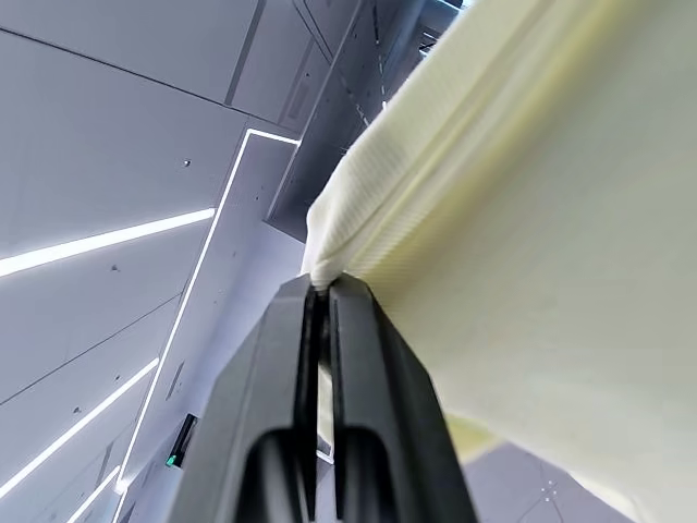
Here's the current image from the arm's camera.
Could you estimate how far the surface at <681, 38> is from the camera? Round it.

About 11 centimetres.

From the camera, how far is the surface at <567, 33>? Round it.

About 10 centimetres.

Okay, the surface at <353, 290> versus the surface at <631, 122>: which one's closer to the camera?

The surface at <353, 290>.

Under 4 centimetres from the camera, the surface at <415, 184>? Reply YES or NO.

NO.

distance from camera to the surface at <676, 76>? Round it.

About 11 centimetres.

From the camera, how far is the surface at <377, 336>? Round it.

About 7 centimetres.

Not the pixel distance, the real one: how far is the surface at <353, 290> from the surface at <415, 184>? Round it.

About 3 centimetres.

How far do you reckon the surface at <567, 33> is from the surface at <377, 336>? Round it.

About 11 centimetres.

